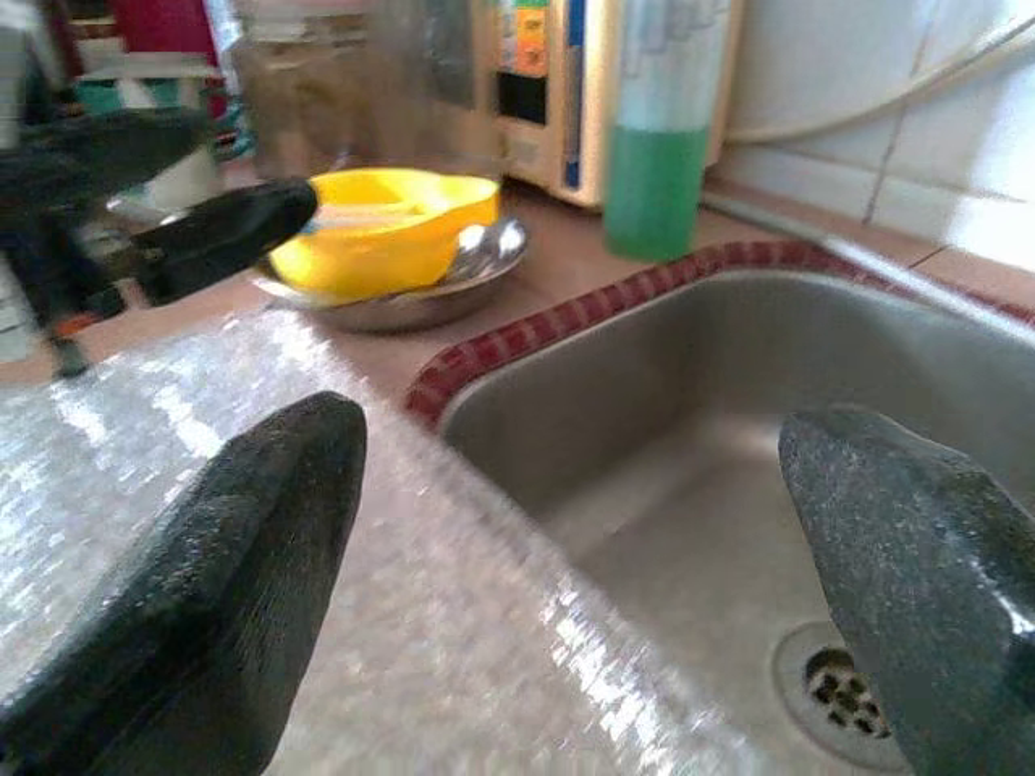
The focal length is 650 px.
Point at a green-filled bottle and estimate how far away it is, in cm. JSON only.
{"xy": [670, 52], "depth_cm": 34.6}
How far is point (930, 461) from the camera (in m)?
0.074
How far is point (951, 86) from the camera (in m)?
0.401
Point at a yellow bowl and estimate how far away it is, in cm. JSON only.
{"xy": [397, 254], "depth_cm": 31.7}
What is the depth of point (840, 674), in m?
0.349
